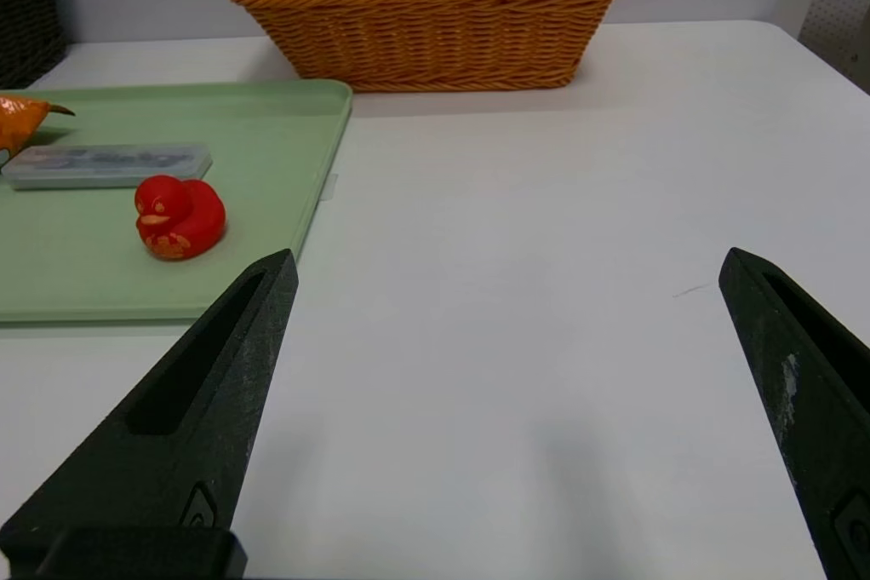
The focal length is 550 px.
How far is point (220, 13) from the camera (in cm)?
56.3
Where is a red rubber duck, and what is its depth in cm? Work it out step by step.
Position in the image: (180, 207)
Edge pixels: (180, 180), (180, 258)
Size in the image = 258 - 180 = 78 px
True size ≈ 4.0 cm
Distance = focal length × true size / size in the image = 550 × 4.0 / 78 = 28.2 cm
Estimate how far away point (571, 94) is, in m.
0.433
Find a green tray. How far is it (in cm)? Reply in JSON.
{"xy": [36, 255], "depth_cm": 30.1}
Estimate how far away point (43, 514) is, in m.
0.061
